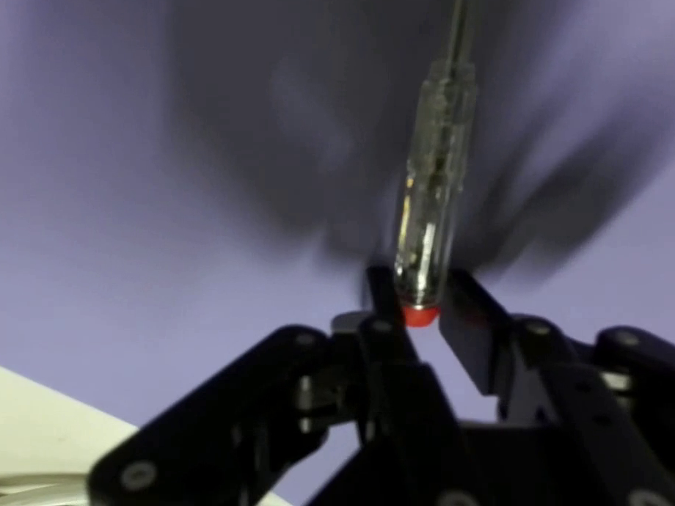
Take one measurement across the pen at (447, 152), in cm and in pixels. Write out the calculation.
True span: about 1.5 cm
Edge pixels: (411, 147), (467, 156)
Apparent span = sqrt((467 - 411)^2 + (156 - 147)^2) = 57 px
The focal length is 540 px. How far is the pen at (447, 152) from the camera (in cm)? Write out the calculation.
Depth = focal length * true span / apparent span = 540 * 1.5 / 57 = 14.2 cm
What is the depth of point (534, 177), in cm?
15.6
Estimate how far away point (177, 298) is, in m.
0.18
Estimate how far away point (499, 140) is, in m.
0.15
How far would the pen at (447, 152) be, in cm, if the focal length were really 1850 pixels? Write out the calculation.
Depth = focal length * true span / apparent span = 1850 * 1.5 / 57 = 48.7 cm
